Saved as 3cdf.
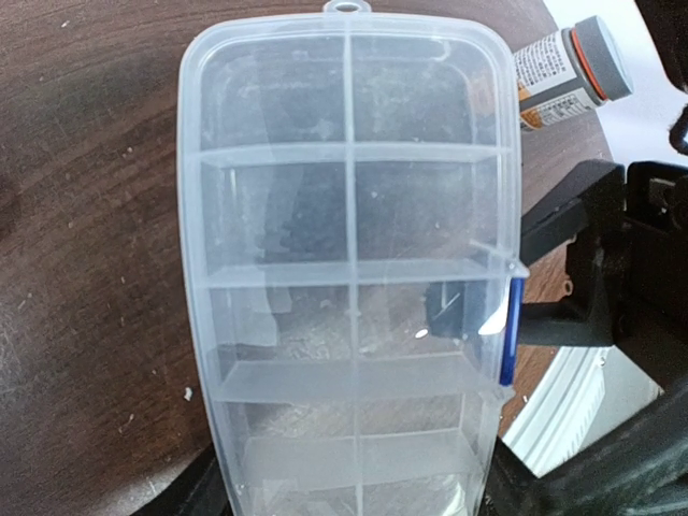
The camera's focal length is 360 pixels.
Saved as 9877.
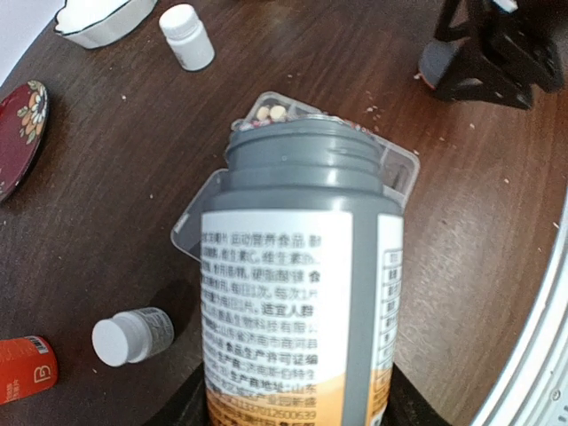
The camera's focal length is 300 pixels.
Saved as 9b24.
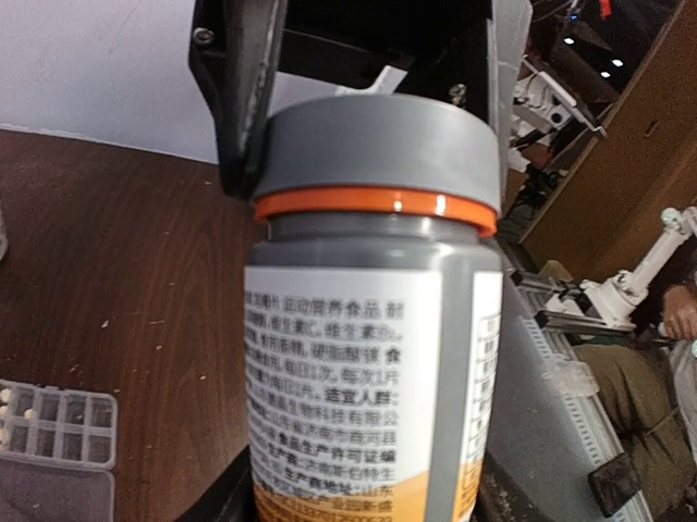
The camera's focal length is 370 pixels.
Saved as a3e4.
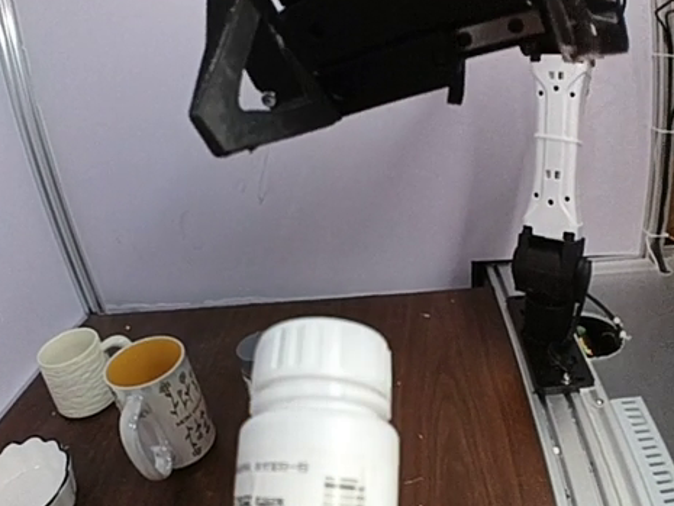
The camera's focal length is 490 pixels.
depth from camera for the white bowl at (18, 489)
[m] roughly 0.418 meters
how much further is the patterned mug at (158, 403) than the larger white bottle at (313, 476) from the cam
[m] roughly 0.342 meters
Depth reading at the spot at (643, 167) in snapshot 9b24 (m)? roughly 1.935 meters
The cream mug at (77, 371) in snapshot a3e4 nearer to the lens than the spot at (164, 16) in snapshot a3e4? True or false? true
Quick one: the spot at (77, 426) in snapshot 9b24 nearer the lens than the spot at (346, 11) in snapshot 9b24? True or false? false
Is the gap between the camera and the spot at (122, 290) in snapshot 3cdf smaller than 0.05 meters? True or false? false
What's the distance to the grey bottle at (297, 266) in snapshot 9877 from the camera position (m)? roughly 0.053 meters
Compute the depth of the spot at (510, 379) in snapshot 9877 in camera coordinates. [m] roughly 0.177 meters
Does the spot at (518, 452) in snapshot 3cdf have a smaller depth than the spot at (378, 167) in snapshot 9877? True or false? false
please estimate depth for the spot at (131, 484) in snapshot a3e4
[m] roughly 0.442 meters
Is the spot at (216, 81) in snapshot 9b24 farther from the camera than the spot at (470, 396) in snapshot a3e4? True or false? false
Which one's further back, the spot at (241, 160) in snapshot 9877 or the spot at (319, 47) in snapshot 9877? the spot at (319, 47) in snapshot 9877
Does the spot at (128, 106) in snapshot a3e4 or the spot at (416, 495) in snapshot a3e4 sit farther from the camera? the spot at (128, 106) in snapshot a3e4
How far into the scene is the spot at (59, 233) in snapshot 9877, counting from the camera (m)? roughly 0.220 meters
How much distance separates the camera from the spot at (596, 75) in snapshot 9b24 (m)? roughly 2.830 meters
